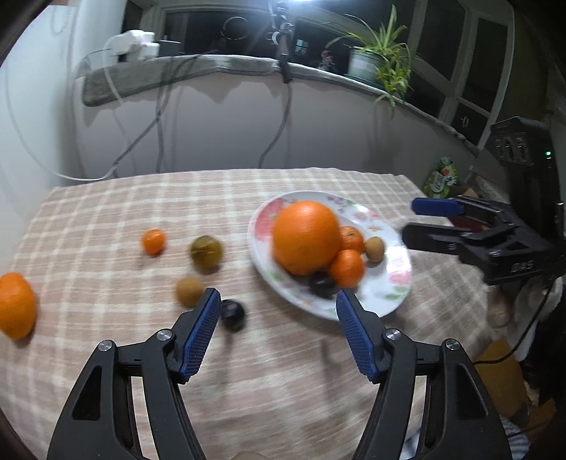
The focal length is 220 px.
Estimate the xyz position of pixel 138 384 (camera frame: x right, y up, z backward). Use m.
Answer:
(-0.107, -0.113, -0.109)

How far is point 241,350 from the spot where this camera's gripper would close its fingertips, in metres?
0.067

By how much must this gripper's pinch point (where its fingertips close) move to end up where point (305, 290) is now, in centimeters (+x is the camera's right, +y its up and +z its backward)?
(2.4, -1.4, -5.5)

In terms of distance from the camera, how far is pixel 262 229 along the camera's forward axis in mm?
220

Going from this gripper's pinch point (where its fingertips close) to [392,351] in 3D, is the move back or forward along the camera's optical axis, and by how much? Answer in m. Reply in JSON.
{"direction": "back", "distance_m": 0.066}

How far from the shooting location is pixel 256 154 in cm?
50.9

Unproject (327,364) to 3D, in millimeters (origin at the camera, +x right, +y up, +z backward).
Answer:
(40, -107, -153)

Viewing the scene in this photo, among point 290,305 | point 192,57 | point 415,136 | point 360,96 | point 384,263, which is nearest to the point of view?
point 290,305

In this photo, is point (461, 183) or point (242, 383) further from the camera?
point (461, 183)

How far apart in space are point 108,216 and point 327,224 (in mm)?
270

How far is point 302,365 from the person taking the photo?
151 millimetres

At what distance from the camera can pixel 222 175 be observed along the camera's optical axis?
13.02 inches

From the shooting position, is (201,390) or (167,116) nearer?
(201,390)

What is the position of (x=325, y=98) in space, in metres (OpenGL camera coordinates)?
(0.113, 0.327, -0.441)

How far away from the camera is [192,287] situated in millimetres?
166

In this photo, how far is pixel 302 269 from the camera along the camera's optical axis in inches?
7.24

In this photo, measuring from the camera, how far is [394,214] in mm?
348

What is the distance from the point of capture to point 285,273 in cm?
19.6

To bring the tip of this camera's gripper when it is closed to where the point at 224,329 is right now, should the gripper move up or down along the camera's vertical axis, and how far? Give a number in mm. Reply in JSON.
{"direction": "down", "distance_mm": 42}

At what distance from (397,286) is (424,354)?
14.2 cm

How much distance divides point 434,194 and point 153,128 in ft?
3.213

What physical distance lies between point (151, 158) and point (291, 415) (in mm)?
535

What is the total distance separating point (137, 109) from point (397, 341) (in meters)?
0.532

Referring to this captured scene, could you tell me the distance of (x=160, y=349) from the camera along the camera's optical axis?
6.4cm

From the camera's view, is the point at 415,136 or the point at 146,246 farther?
the point at 415,136

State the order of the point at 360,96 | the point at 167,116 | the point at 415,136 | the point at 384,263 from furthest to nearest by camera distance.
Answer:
the point at 415,136 > the point at 360,96 > the point at 167,116 > the point at 384,263

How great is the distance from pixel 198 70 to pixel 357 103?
0.392 metres
